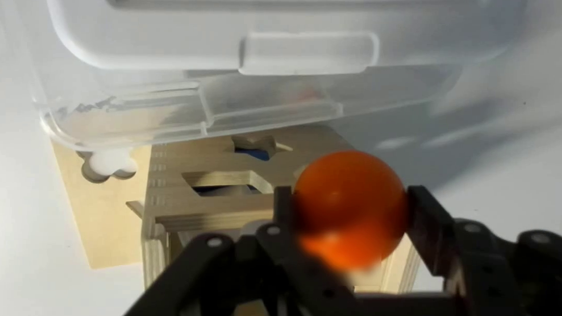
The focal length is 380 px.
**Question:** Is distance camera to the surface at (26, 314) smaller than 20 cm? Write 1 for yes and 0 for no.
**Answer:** 0

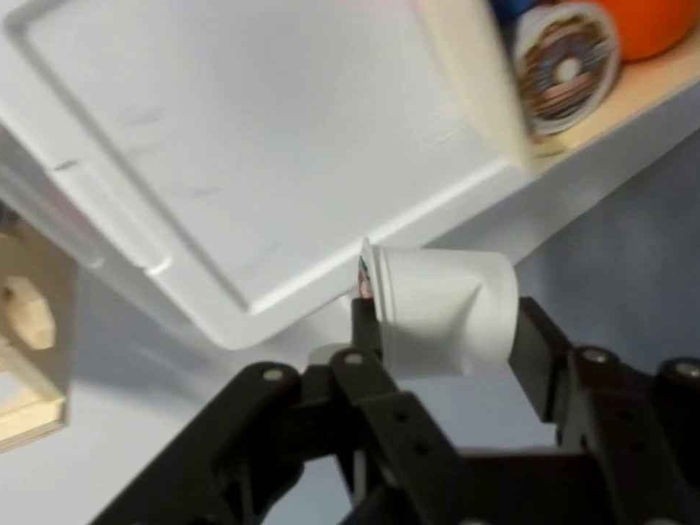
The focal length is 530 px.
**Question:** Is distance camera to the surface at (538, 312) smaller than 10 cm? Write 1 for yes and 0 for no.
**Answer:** 0

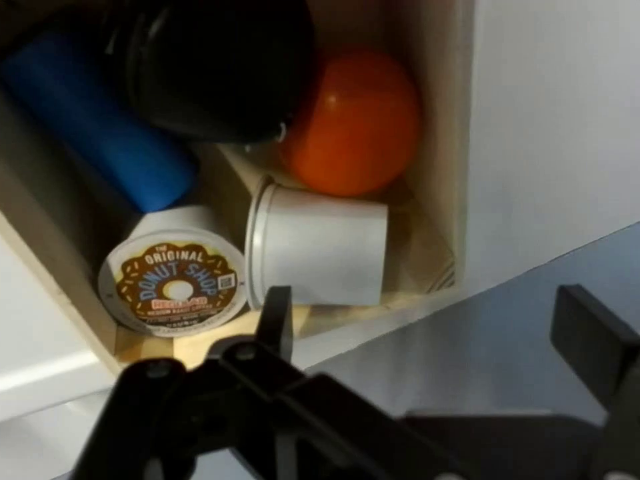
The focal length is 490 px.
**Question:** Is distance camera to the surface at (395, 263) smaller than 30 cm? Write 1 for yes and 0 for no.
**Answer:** 1

